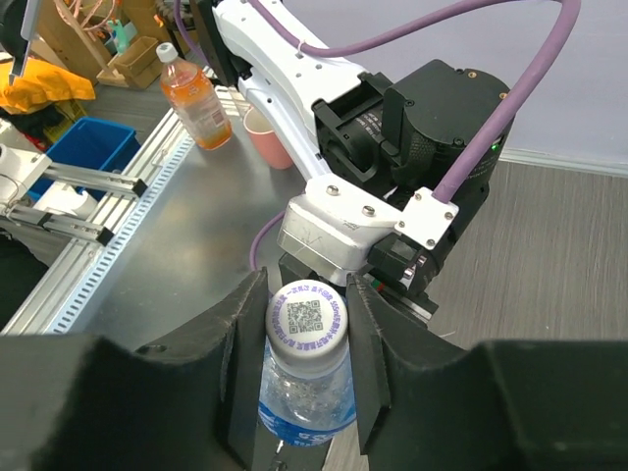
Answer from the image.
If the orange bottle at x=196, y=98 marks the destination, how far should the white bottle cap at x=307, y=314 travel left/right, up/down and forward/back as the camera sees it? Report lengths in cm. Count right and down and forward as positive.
[-20.9, -27.0, 55.2]
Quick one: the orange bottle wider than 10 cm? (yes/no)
No
